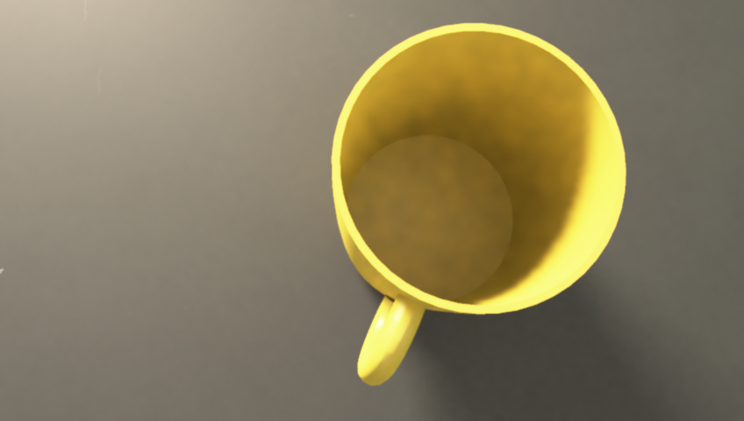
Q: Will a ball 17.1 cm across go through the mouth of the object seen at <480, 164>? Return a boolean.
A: false
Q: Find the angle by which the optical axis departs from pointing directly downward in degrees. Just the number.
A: 9
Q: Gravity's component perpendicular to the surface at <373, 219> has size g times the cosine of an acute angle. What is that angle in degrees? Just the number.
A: 0
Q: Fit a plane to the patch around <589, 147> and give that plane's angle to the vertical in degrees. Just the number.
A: 1
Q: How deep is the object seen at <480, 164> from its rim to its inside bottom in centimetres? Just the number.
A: 11.3
